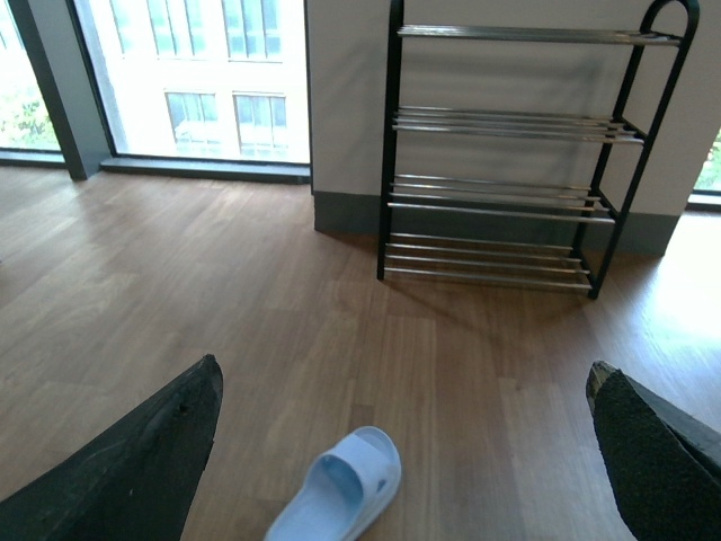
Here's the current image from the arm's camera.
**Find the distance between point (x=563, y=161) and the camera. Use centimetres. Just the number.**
109.9

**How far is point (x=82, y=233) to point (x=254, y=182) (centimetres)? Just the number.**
57.8

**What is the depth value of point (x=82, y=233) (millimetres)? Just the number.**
1299

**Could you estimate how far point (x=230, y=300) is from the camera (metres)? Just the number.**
0.985

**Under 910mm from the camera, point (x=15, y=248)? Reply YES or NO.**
NO.

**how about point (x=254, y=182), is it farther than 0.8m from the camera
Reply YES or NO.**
YES.

